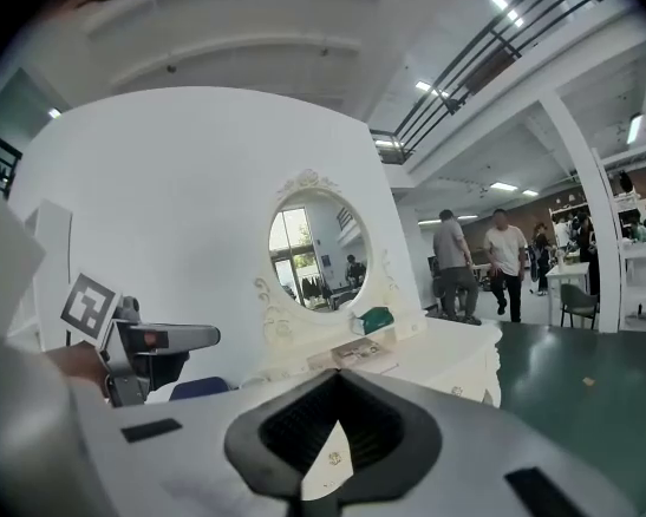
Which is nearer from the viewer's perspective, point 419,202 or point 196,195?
point 196,195

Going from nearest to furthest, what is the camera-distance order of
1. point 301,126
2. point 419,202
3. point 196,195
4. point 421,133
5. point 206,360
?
1. point 206,360
2. point 196,195
3. point 301,126
4. point 421,133
5. point 419,202

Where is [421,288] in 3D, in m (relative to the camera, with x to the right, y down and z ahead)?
(2.206, 0.656, 3.616)

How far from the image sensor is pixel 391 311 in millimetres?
778

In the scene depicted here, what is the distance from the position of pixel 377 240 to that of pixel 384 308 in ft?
1.068

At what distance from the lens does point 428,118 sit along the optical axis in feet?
7.195

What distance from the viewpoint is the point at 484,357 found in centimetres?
39.6

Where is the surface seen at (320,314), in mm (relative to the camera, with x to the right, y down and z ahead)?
(-12, 232, 716)

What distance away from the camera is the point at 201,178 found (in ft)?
2.264

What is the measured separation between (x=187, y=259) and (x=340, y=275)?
64.5 cm

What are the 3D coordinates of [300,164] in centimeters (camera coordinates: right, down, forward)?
(-11.3, -45.0, 81.9)

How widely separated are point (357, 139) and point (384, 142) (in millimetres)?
2776

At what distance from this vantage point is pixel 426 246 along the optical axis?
386.6 cm

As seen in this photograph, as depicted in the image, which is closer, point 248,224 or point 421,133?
point 248,224

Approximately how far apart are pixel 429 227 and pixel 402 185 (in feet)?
6.396

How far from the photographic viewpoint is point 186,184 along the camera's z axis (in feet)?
2.186

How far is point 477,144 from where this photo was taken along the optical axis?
5.287 feet

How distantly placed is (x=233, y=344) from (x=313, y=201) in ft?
2.305

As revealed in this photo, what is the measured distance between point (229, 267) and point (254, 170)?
0.440 m

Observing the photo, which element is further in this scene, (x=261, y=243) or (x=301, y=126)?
(x=301, y=126)

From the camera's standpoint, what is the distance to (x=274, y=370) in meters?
0.540

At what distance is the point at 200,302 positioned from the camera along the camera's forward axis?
0.618m

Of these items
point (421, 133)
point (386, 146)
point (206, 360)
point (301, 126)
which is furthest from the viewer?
point (386, 146)
